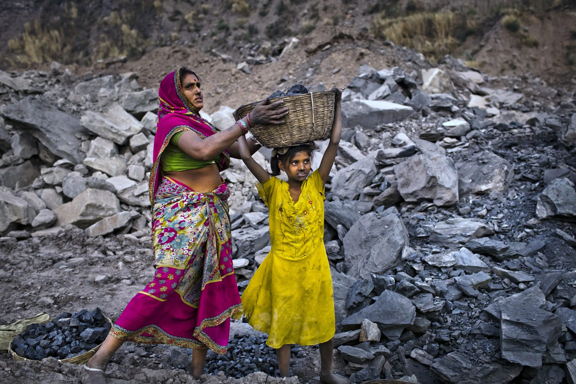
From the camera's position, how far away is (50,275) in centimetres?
451

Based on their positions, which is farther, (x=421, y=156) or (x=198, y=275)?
(x=421, y=156)

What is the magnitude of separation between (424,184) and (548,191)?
122 centimetres

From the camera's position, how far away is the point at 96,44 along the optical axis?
21.5 m

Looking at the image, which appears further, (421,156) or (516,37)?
(516,37)

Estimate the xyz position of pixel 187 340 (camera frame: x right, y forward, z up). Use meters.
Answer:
(-0.60, 2.47, -0.89)

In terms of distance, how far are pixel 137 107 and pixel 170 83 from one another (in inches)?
236

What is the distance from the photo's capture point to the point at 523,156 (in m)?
5.37

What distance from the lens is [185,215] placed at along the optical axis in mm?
2328

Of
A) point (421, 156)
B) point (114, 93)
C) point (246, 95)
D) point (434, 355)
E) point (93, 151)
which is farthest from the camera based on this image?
point (246, 95)

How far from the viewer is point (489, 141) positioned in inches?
243

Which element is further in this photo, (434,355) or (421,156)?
(421,156)

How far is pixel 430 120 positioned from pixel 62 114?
21.5 feet

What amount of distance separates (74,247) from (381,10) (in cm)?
1847

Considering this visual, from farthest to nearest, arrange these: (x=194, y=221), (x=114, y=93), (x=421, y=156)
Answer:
(x=114, y=93) → (x=421, y=156) → (x=194, y=221)

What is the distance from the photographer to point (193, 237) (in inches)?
90.9

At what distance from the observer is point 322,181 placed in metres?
2.59

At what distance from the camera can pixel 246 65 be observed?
12.7 metres

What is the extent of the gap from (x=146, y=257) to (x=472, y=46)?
616 inches

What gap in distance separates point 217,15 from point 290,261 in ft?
70.5

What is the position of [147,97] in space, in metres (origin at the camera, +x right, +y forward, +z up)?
(-2.69, 8.00, 1.81)

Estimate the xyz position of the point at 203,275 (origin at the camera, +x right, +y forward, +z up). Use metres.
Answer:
(-0.49, 2.40, -0.49)

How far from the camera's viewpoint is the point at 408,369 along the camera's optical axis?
287cm
